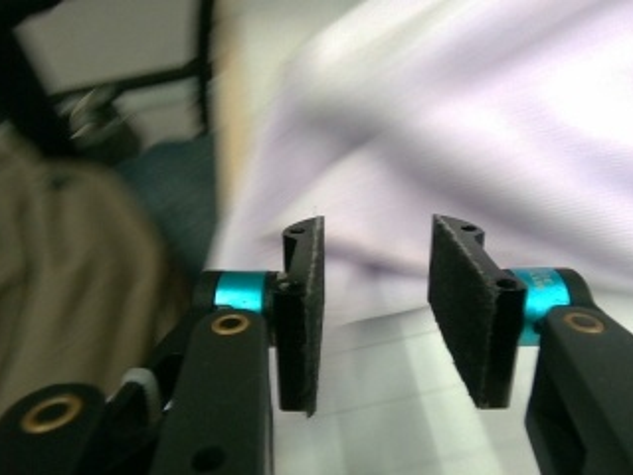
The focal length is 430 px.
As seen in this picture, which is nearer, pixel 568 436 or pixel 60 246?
pixel 568 436

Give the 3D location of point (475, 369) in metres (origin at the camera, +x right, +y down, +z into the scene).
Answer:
(0.031, 0.025, 0.081)

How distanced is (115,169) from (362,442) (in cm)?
32.7

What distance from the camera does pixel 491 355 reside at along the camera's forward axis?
76 millimetres

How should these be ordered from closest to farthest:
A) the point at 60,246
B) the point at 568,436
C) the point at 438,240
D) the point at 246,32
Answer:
1. the point at 568,436
2. the point at 438,240
3. the point at 60,246
4. the point at 246,32

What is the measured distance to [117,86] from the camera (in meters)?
1.153

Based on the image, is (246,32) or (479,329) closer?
(479,329)

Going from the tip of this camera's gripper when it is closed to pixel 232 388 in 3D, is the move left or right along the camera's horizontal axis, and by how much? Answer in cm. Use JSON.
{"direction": "left", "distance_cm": 2.4}

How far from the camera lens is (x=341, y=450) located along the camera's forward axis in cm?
13.1

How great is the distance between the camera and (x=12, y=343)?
0.202 m

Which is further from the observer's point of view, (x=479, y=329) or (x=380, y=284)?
(x=380, y=284)

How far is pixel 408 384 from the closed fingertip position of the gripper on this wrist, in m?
0.052

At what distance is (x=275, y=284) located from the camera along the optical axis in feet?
0.258

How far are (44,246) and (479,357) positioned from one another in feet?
0.761

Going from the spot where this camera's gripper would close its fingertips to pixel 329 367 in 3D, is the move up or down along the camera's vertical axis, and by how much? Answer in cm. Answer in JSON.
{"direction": "down", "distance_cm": 3.8}

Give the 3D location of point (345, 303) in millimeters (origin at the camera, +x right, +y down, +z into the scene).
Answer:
(11, 25, 160)

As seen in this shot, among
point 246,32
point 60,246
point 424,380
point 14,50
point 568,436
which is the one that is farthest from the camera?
point 14,50

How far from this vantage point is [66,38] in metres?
1.380

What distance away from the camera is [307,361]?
0.077 meters

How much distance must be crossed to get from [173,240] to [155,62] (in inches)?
42.97

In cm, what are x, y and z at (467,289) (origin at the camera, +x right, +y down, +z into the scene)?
(3.0, 1.0, 8.4)

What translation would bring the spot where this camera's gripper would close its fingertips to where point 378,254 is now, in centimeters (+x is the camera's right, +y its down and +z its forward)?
(1.1, 0.0, 5.5)

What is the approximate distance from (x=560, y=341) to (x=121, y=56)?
1.452 metres

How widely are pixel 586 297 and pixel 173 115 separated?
45.78 inches

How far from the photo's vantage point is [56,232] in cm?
24.3

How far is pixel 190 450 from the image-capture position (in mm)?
46

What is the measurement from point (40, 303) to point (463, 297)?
0.683 ft
